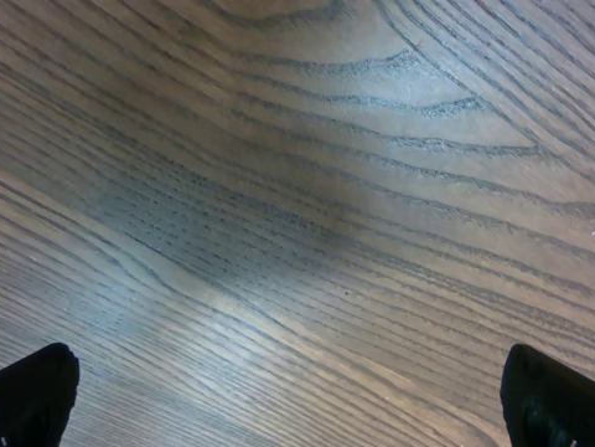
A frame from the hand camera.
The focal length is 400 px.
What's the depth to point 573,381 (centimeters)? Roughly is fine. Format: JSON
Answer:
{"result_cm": 7}
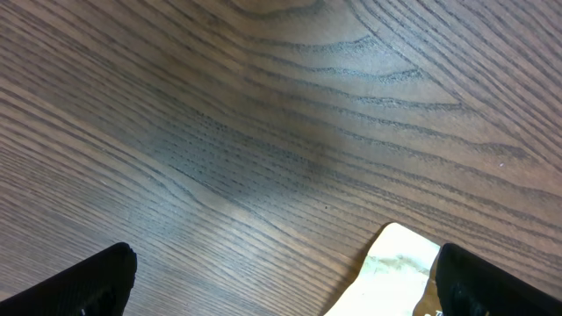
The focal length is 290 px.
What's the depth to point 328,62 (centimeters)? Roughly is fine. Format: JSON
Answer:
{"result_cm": 15}
